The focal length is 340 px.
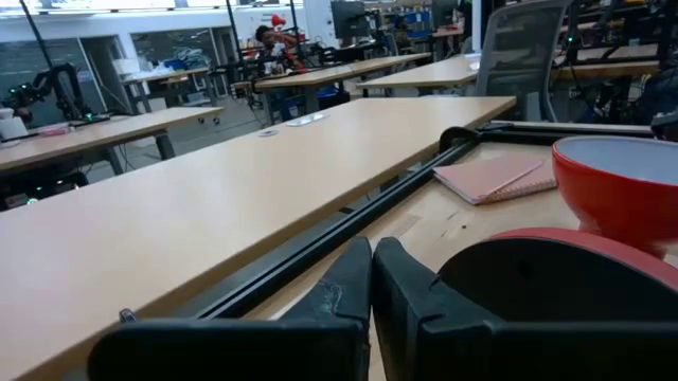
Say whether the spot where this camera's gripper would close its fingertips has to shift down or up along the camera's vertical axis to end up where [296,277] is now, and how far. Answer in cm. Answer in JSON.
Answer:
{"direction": "down", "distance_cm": 7.8}

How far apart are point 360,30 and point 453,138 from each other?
4375 mm

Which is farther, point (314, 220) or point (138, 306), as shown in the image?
point (314, 220)

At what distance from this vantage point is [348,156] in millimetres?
865

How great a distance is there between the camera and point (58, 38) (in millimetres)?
4544

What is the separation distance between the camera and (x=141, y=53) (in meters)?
5.065

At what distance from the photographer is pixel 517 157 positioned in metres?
0.607

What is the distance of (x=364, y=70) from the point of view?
9.901 feet

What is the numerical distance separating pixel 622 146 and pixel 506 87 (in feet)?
4.920

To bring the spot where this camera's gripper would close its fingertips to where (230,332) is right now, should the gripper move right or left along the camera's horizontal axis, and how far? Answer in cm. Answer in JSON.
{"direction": "left", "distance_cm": 2.1}

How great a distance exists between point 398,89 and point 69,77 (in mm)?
2381

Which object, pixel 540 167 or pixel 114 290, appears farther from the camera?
pixel 540 167

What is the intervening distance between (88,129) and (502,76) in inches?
93.63

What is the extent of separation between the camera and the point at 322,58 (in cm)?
417.7

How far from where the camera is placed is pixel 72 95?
2563 millimetres

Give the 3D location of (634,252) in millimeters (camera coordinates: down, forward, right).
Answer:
(23, 132, 114)

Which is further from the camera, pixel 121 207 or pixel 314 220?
pixel 121 207

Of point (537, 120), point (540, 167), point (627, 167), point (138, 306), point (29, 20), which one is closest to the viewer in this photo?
point (627, 167)

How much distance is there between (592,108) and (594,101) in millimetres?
65

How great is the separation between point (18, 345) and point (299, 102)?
331.6 cm

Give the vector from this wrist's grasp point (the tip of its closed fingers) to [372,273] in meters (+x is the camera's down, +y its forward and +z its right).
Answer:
(0.001, -0.024, -0.002)

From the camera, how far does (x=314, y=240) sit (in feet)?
1.423

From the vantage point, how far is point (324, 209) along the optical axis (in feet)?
2.027

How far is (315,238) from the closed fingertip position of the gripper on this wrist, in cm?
33.5

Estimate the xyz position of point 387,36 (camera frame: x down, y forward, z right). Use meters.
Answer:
(-2.055, 4.465, 0.597)

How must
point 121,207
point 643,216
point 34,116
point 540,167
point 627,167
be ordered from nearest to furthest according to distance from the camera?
point 643,216 → point 627,167 → point 540,167 → point 121,207 → point 34,116

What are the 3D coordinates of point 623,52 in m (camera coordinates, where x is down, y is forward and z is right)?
(-0.826, 1.980, 1.645)
